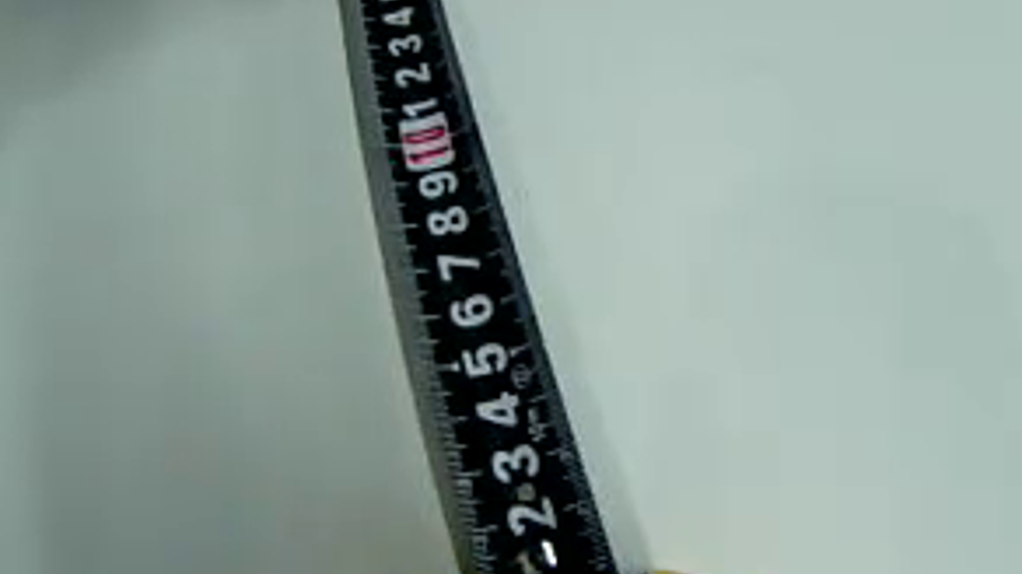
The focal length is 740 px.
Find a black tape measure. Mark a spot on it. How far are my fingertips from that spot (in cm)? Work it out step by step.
Where the fingertips would meet: at (592, 570), depth ≈ 12.5 cm
Black tape measure: at (498, 435), depth ≈ 12.7 cm
Ahead = object depth - fingertip depth = 12.7 - 12.5 = 0.2 cm
Right of the fingertips ≈ -1.7 cm
Down from the fingertips ≈ -2.6 cm
Total distance = √(ahead² + right² + down²) = √(0.2² + (-1.7)² + (-2.6)²) = 3.1 cm
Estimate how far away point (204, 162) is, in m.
0.17
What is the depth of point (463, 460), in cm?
12.5
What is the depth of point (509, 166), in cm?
16.7
